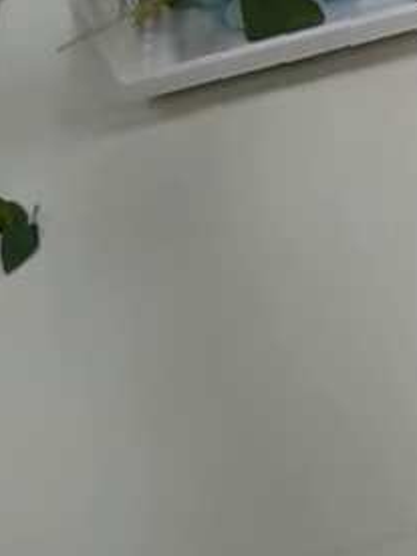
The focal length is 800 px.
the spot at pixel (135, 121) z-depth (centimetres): 82
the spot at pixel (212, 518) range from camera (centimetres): 50
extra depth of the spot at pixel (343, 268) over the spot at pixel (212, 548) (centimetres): 12
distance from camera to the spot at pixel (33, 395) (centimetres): 62
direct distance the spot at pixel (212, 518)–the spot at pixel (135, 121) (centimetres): 45
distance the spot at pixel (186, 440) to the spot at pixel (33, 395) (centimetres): 14
